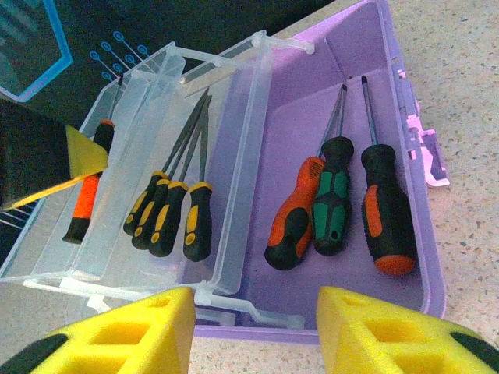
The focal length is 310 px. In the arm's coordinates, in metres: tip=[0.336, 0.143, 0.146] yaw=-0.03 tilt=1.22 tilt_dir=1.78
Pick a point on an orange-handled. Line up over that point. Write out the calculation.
Orange-handled: at (292, 214)
Where the gripper would land: (377, 367)
Gap right in the image ≈ -0.029 m
Gap up in the image ≈ 0.102 m
Image right, in the arm's axes = (cos(yaw), sin(yaw)) = (cos(-0.03), sin(-0.03)) = (1.000, -0.030)
Image up, in the arm's axes = (-sin(yaw), cos(yaw)) = (0.030, 1.000)
Move = gap right * image right + gap up * image up = -0.029 * (1.000, -0.030) + 0.102 * (0.030, 1.000) = (-0.026, 0.103) m
Goal = tip + move = (0.336, 0.143) + (-0.026, 0.103) = (0.310, 0.246) m
Length of the move = sqrt((-0.026)^2 + 0.103^2) = 0.106 m
Already lined up (within 0.02 m)? 0.106 >= 0.02, so no
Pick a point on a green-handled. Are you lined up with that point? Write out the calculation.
Green-handled: at (334, 203)
Where the gripper would land: (377, 367)
Gap right in the image ≈ 0.004 m
Gap up in the image ≈ 0.099 m
Image right, in the arm's axes = (cos(yaw), sin(yaw)) = (cos(-0.03), sin(-0.03)) = (1.000, -0.030)
Image up, in the arm's axes = (-sin(yaw), cos(yaw)) = (0.030, 1.000)
Move = gap right * image right + gap up * image up = 0.004 * (1.000, -0.030) + 0.099 * (0.030, 1.000) = (0.007, 0.099) m
Goal = tip + move = (0.336, 0.143) + (0.007, 0.099) = (0.343, 0.242) m
Length of the move = sqrt(0.007^2 + 0.099^2) = 0.099 m
Lined up (within 0.02 m)? 0.099 >= 0.02, so no
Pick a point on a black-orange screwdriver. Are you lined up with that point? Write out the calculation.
Black-orange screwdriver: at (386, 210)
Where the gripper would land: (377, 367)
Gap right in the image ≈ 0.036 m
Gap up in the image ≈ 0.080 m
Image right, in the arm's axes = (cos(yaw), sin(yaw)) = (cos(-0.03), sin(-0.03)) = (1.000, -0.030)
Image up, in the arm's axes = (-sin(yaw), cos(yaw)) = (0.030, 1.000)
Move = gap right * image right + gap up * image up = 0.036 * (1.000, -0.030) + 0.080 * (0.030, 1.000) = (0.038, 0.079) m
Goal = tip + move = (0.336, 0.143) + (0.038, 0.079) = (0.374, 0.222) m
Length of the move = sqrt(0.038^2 + 0.079^2) = 0.088 m
Lined up (within 0.02 m)? 0.088 >= 0.02, so no
